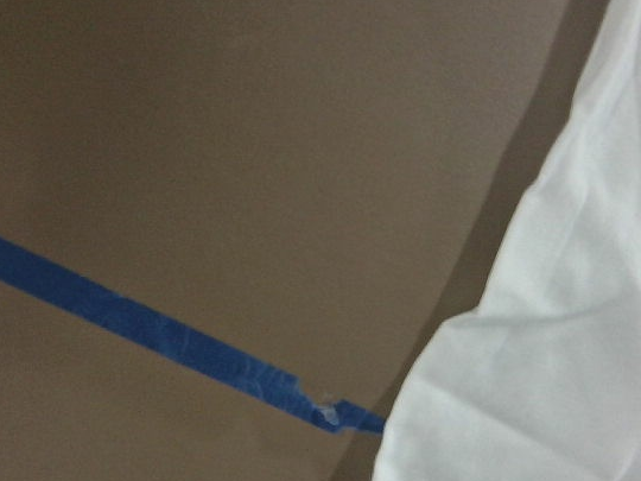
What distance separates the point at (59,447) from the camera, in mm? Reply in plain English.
Roughly 149 millimetres from the viewpoint.
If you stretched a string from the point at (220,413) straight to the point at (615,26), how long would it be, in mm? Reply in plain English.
They're about 152 millimetres apart.
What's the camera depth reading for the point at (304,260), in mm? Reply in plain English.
It's about 150 millimetres away.
